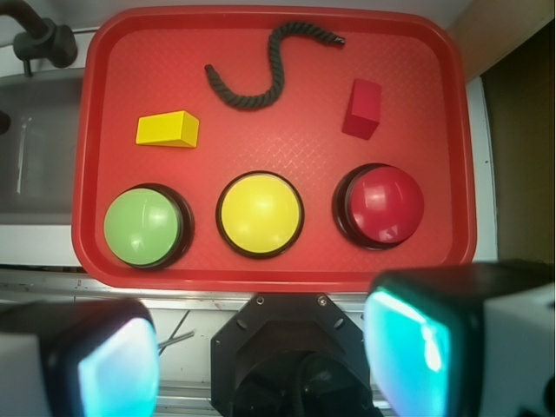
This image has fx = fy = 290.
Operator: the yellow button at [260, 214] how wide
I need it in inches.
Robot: Approximately 3.1 inches.
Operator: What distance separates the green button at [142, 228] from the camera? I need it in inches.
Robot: About 10.1 inches.
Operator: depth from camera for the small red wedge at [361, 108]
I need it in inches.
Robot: 11.3 inches, roughly.
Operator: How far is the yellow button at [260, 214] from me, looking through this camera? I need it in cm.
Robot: The depth is 26.0 centimeters.
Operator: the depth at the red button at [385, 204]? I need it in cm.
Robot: It's about 26.7 centimeters away.
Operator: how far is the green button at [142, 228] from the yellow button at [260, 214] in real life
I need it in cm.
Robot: Just about 10.7 centimeters.
